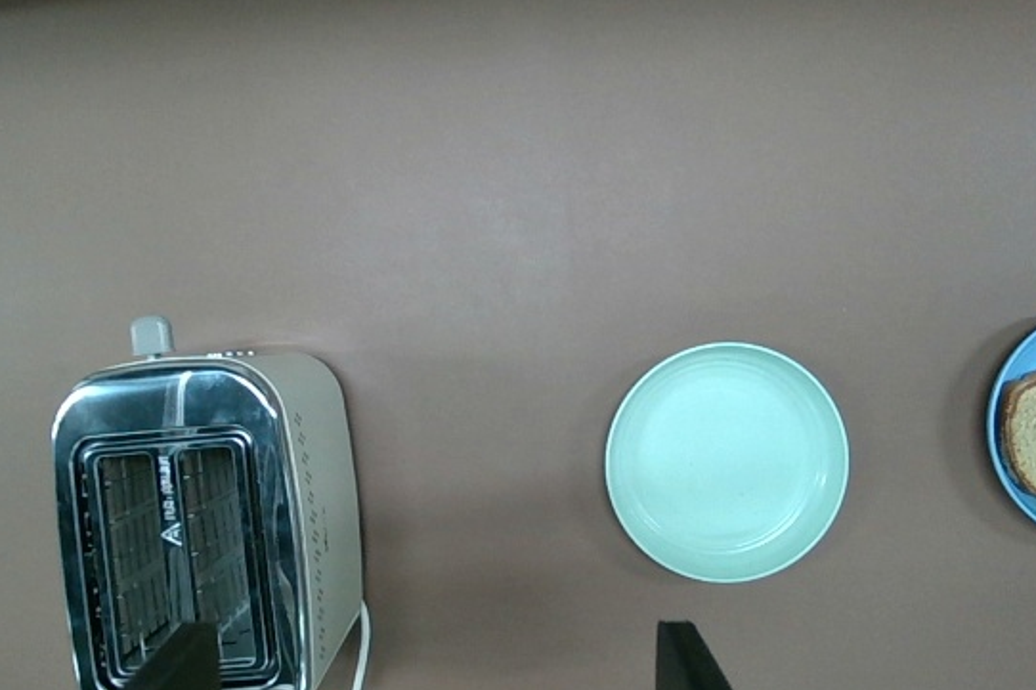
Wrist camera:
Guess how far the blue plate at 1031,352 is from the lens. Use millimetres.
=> Approximately 603 mm.
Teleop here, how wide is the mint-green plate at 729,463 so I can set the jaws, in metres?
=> It measures about 0.201 m.
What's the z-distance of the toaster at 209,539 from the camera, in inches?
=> Maybe 18.9 in.
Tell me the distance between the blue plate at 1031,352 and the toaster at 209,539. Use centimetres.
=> That's roughly 65.1 cm.
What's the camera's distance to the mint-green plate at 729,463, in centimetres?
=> Close to 62.1 cm.
